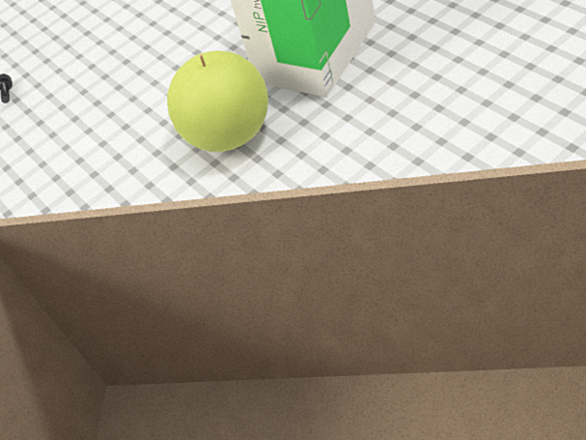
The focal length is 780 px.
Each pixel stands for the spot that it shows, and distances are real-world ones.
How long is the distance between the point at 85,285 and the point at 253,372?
123 millimetres

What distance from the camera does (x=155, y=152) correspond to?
62.2 centimetres

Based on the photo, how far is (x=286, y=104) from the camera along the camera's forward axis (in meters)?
0.625

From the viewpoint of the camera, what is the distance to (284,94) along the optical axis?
63.3cm

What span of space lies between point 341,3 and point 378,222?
29.9 cm

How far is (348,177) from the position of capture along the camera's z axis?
0.565 m

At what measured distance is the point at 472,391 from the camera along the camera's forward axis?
0.446 meters

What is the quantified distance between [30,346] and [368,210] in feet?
0.640

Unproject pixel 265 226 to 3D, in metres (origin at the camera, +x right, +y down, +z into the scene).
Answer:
(-0.012, 0.003, 0.354)

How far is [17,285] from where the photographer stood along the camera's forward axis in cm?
39.7

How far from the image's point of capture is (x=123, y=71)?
0.696m

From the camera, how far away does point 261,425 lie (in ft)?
1.496

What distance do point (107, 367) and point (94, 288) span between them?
90 mm

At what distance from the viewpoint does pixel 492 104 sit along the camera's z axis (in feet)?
1.906

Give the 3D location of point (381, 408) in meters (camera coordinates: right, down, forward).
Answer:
(0.050, 0.107, 0.449)

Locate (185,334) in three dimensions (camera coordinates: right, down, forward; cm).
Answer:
(-6.0, 6.4, 43.5)
